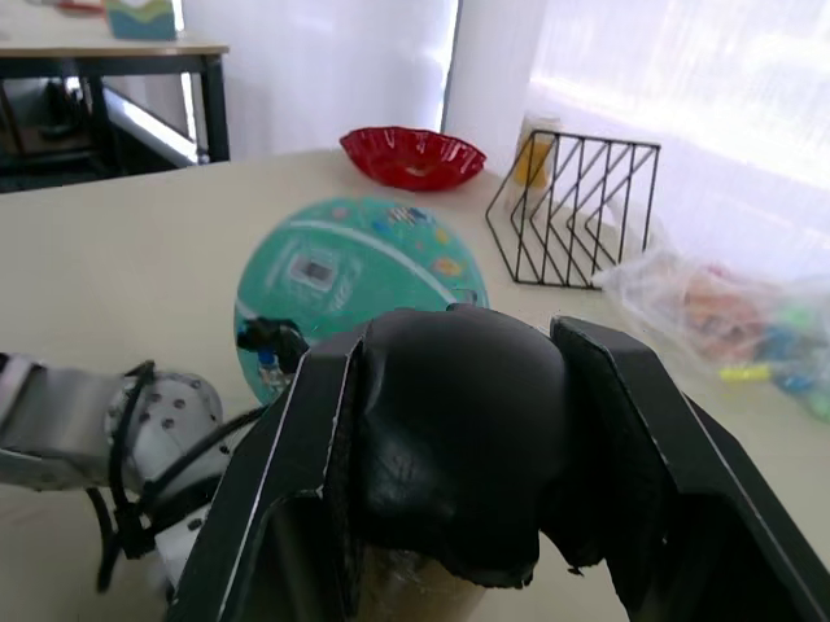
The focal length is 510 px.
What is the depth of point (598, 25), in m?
0.81
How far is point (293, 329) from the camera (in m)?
0.27
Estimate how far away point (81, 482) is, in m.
0.26
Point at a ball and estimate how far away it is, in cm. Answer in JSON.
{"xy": [350, 259], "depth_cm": 28.3}
